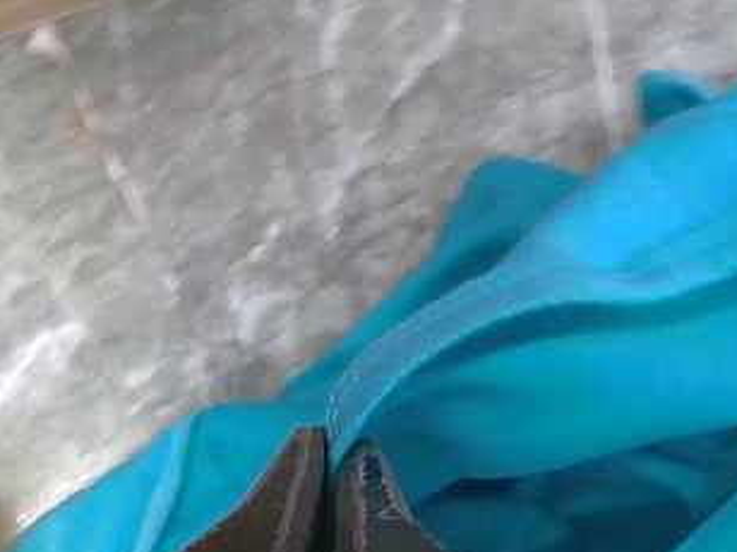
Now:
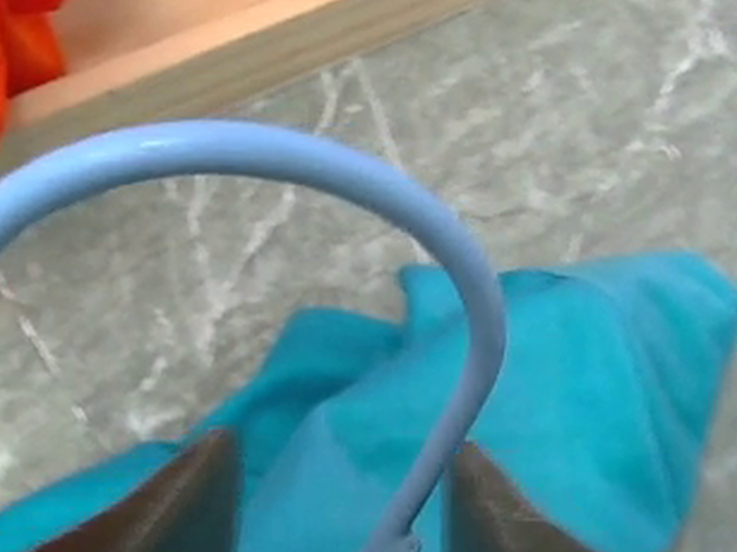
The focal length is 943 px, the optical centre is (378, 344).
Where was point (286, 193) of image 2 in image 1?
[449, 21]
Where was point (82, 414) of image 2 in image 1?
[173, 283]
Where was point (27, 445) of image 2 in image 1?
[104, 316]
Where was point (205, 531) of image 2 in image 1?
on the gripper
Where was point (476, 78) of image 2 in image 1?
out of view
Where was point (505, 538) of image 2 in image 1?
on the gripper
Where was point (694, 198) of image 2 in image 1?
out of view
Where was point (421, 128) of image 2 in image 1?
out of view
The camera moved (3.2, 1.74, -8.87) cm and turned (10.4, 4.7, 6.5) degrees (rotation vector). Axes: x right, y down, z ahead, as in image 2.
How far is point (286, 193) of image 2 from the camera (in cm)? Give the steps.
In image 1: (449, 21)
Lens distortion: small
Corrected for the turn = (449, 21) rotated by (-10.4, -4.7, -6.5) degrees = (344, 202)
Parallax in x = 344 − 286 = 58 px
Pixels from centre = 344 − 378 = -34 px
Depth = (focal length × move right − pixels from centre × move ahead) ÷ parallax = (943 × 3.2 − (-34) × (-8.87)) ÷ 58 = (3017.6 − 301.58) ÷ 58 = 2716.02 ÷ 58 = 46.8 cm
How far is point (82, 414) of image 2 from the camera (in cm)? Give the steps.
In image 1: (173, 283)
Lens distortion: small
Corrected for the turn = (173, 283) rotated by (-10.4, -4.7, -6.5) degrees = (93, 484)
Parallax in y = 484 − 414 = 70 px
Pixels from centre = 484 − 344 = 140 px
Depth = (focal length × move down − pixels from centre × move ahead) ÷ parallax = (943 × 1.74 − 140 × (-8.87)) ÷ 70 = (1640.82 − (-1241.8)) ÷ 70 = 2882.62 ÷ 70 = 41.2 cm
